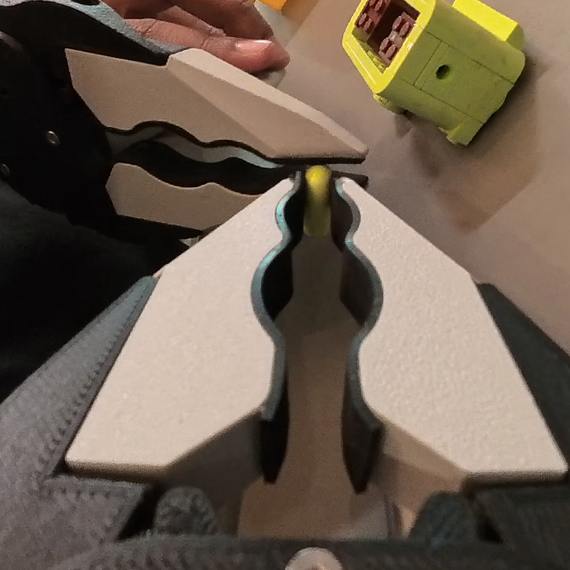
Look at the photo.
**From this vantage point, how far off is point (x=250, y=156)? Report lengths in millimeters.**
~177 millimeters

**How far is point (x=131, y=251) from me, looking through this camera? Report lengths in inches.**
~11.4 inches

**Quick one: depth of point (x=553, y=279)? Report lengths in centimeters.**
~13.4 centimeters

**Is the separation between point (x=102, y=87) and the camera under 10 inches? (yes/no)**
yes

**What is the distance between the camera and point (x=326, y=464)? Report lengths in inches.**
~7.5 inches

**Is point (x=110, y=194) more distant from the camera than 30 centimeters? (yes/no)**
no

